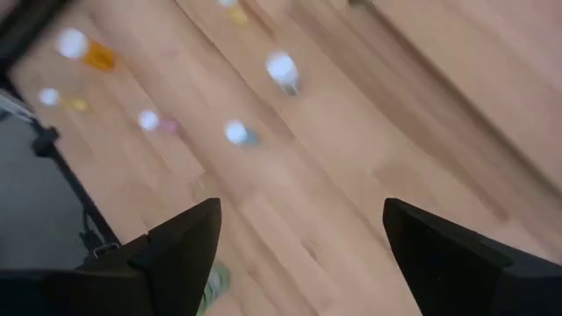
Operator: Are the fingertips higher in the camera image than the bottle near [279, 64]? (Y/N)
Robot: N
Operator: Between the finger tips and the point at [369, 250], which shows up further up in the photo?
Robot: the finger tips
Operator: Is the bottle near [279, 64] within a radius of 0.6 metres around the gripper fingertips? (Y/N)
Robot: Y
